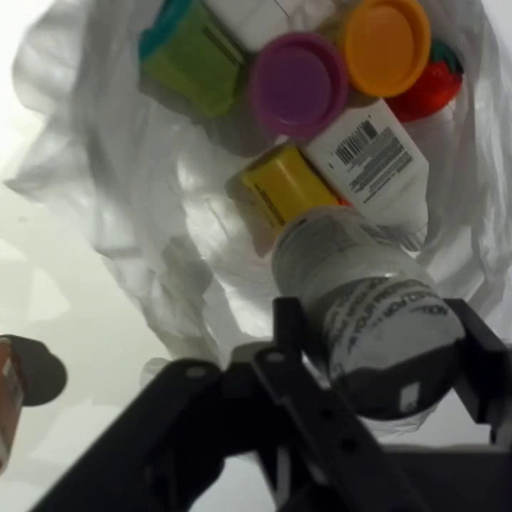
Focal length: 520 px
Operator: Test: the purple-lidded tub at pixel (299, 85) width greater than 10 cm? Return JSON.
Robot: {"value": false}
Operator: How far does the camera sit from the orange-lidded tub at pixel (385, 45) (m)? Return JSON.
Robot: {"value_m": 0.271}
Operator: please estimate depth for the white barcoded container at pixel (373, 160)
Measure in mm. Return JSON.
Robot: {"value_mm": 314}
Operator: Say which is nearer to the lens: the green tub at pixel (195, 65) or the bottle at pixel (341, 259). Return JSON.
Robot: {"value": "bottle"}
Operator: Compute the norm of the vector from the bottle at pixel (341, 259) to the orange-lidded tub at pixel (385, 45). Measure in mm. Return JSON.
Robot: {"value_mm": 158}
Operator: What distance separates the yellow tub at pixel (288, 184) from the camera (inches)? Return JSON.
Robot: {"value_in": 11.9}
